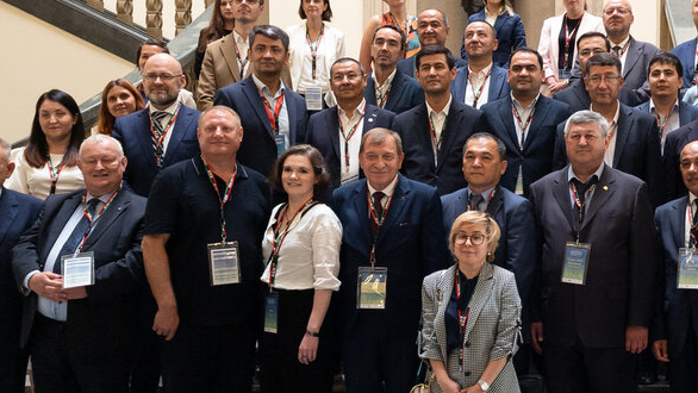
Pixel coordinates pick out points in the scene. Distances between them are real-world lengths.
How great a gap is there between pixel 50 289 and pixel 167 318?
0.47 meters

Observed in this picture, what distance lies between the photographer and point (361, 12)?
9797 mm

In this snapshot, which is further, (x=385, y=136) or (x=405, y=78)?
(x=405, y=78)

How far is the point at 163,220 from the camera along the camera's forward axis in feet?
13.3

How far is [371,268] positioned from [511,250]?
59 centimetres

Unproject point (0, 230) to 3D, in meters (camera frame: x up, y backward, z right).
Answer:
(-0.15, -4.31, -1.47)

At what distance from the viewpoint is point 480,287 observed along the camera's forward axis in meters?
3.83

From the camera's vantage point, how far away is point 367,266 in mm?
4085

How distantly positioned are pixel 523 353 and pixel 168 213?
5.08 feet

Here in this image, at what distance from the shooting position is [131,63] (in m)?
7.52

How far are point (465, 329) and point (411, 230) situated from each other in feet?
1.63

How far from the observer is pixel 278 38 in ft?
15.9

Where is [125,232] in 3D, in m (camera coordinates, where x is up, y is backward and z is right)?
(-0.15, -4.17, -0.92)

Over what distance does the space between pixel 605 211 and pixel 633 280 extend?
0.30 metres

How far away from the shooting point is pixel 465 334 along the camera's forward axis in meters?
3.82

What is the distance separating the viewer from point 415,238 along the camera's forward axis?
410 cm

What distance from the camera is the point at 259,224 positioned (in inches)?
164

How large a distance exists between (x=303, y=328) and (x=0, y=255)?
4.39ft

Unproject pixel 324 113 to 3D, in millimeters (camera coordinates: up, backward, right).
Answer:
(397, -4826, -115)

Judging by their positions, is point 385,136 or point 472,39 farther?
point 472,39
